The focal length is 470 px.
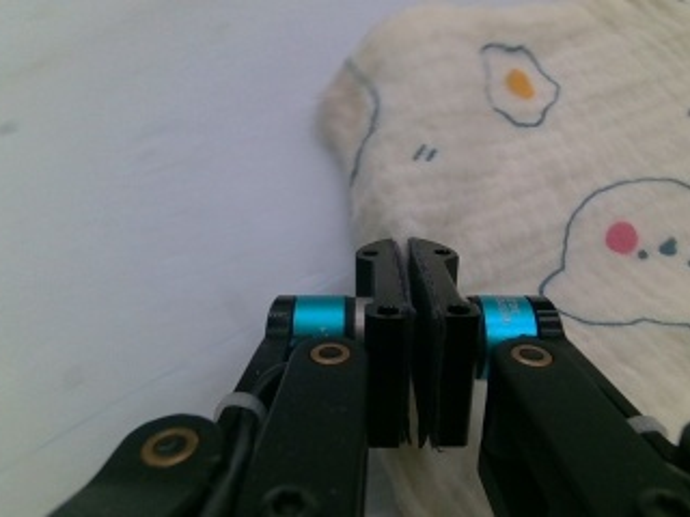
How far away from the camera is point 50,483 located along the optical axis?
10.7 cm

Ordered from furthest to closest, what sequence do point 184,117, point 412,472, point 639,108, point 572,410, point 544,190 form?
point 184,117
point 639,108
point 544,190
point 412,472
point 572,410

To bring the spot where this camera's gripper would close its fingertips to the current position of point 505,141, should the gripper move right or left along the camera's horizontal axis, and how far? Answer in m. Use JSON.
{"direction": "right", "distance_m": 0.030}

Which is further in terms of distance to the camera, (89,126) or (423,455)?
(89,126)

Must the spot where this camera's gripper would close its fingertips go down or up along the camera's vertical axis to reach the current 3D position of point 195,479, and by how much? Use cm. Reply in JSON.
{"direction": "down", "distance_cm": 1.7}

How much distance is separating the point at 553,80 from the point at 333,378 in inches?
4.62

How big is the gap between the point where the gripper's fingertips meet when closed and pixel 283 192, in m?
0.048

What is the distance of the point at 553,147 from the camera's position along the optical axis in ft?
0.413

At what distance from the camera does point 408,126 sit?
0.127 metres

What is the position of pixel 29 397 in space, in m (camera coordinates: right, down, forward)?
(-0.079, 0.035, 0.118)

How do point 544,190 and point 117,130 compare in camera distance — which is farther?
point 117,130

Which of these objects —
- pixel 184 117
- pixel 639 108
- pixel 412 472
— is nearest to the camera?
pixel 412 472

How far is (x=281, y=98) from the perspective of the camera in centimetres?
15.7

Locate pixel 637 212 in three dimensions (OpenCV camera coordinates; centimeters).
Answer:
(7.6, -1.2, 12.0)

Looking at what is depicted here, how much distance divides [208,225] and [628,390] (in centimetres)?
11.2

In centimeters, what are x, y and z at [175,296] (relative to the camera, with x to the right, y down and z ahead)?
(-4.5, 1.0, 12.7)

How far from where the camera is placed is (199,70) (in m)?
0.169

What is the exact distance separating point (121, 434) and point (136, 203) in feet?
0.221

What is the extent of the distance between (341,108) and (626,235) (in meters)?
0.087

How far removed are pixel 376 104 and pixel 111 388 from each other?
10.3cm

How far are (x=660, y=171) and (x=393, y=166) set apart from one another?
74mm

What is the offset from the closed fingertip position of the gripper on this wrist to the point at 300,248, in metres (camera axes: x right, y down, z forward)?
(-0.024, -0.010, 0.015)

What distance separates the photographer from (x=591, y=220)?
0.370ft

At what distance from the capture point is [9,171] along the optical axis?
0.157 metres

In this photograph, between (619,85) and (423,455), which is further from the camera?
(619,85)

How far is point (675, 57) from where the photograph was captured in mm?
141

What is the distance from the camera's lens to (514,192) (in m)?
0.112
